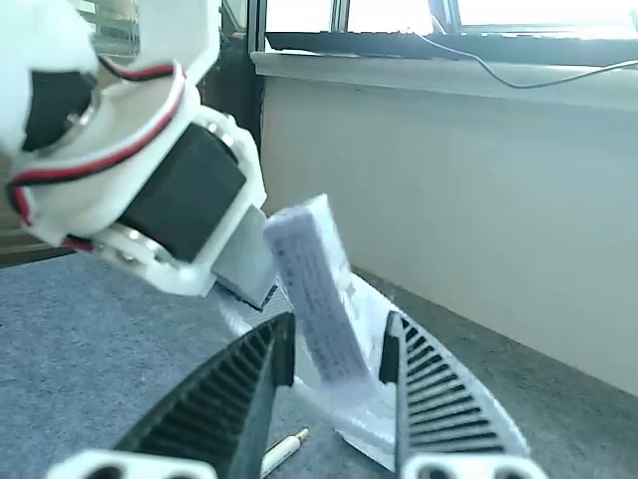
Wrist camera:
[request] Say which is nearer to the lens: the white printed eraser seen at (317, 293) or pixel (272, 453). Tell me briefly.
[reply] The white printed eraser seen at (317, 293) is closer to the camera.
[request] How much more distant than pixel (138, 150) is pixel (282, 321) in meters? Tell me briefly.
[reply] Looks like 0.028 m.
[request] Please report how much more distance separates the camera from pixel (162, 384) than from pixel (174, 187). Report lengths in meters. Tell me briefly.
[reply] About 0.254 m further away.
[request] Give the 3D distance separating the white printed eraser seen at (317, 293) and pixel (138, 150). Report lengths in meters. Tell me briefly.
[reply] About 0.056 m apart.
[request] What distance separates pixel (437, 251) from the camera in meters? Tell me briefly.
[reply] I'd say 0.516 m.
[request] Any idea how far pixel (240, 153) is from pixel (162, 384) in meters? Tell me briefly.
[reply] Roughly 0.299 m.
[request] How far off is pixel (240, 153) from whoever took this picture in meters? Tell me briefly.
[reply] 0.114 m.
